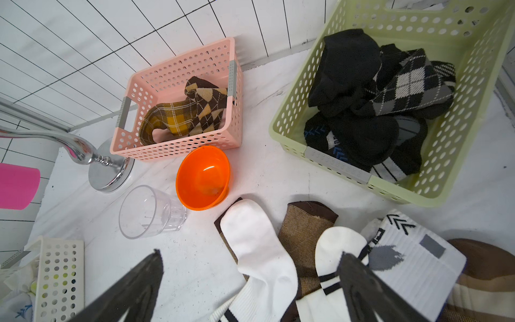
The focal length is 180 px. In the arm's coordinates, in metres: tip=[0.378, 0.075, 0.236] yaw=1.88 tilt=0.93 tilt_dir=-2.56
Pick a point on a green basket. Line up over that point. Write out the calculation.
Green basket: at (437, 171)
Going straight down, the gripper lands at: (296, 253)
Gap right in the image ≈ 0.173 m
Gap up in the image ≈ 0.084 m
Image right, in the arm's axes = (cos(yaw), sin(yaw)) = (cos(1.88), sin(1.88)) = (-0.304, 0.953)
Image up, in the arm's axes = (-sin(yaw), cos(yaw)) = (-0.953, -0.304)
Move = gap right × image right + gap up × image up = 0.173 × (-0.304, 0.953) + 0.084 × (-0.953, -0.304) = (-0.133, 0.139) m
Target = tip + move = (0.378, 0.075) + (-0.133, 0.139) = (0.245, 0.214) m
Length of the move = √((-0.133)² + 0.139²) = 0.192 m
Lined up to begin with (within 0.02 m)? 0.192 ≥ 0.02, so no
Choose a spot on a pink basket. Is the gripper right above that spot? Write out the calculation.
Pink basket: at (178, 150)
Going straight down, the gripper lands at: (296, 253)
Gap right in the image ≈ -0.227 m
Gap up in the image ≈ 0.183 m
Image right, in the arm's axes = (cos(yaw), sin(yaw)) = (cos(1.88), sin(1.88)) = (-0.304, 0.953)
Image up, in the arm's axes = (-sin(yaw), cos(yaw)) = (-0.953, -0.304)
Move = gap right × image right + gap up × image up = -0.227 × (-0.304, 0.953) + 0.183 × (-0.953, -0.304) = (-0.105, -0.272) m
Target = tip + move = (0.378, 0.075) + (-0.105, -0.272) = (0.273, -0.197) m
Length of the move = √((-0.105)² + (-0.272)²) = 0.292 m
Lined up (within 0.02 m)? 0.292 ≥ 0.02, so no
